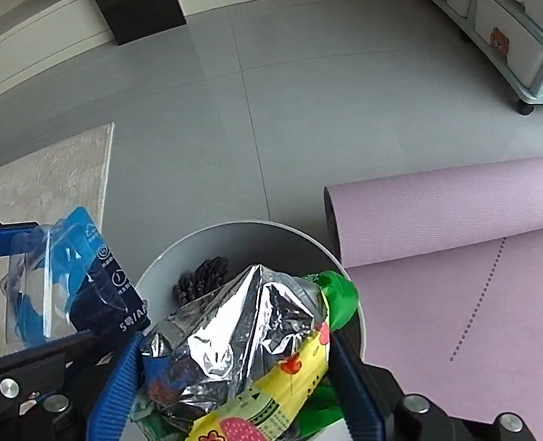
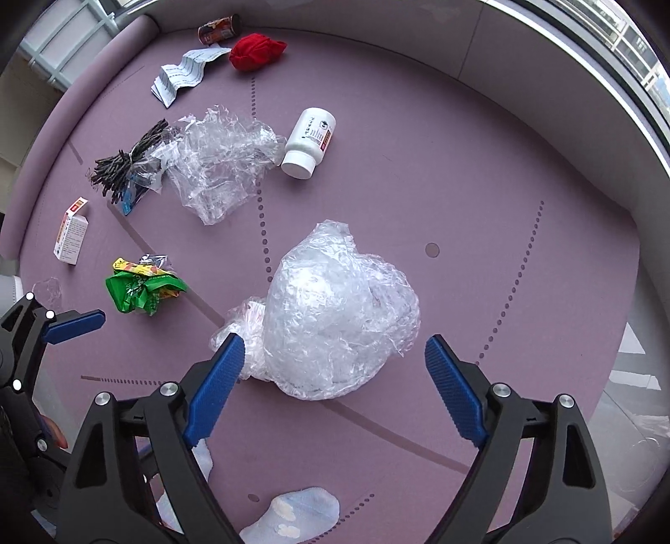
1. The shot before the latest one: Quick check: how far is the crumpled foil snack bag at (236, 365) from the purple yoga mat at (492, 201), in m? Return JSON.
{"estimate_m": 0.531}
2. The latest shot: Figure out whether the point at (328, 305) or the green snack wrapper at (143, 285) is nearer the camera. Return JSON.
{"estimate": "point at (328, 305)"}
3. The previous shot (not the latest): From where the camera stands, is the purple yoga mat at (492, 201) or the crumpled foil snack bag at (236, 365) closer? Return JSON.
{"estimate": "crumpled foil snack bag"}
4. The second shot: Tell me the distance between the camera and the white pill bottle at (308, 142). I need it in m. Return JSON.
{"estimate_m": 0.253}
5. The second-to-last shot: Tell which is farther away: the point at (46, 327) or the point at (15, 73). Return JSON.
{"estimate": "point at (15, 73)"}
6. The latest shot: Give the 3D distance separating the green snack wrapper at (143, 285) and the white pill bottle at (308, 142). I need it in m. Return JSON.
{"estimate_m": 0.248}
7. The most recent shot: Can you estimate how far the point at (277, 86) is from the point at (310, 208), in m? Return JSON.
{"estimate_m": 0.232}
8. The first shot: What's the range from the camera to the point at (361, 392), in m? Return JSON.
{"estimate_m": 0.085}
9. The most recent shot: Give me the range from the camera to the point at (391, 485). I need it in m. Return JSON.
{"estimate_m": 0.222}
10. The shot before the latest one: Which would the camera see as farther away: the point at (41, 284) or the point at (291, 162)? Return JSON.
{"estimate": "point at (291, 162)"}
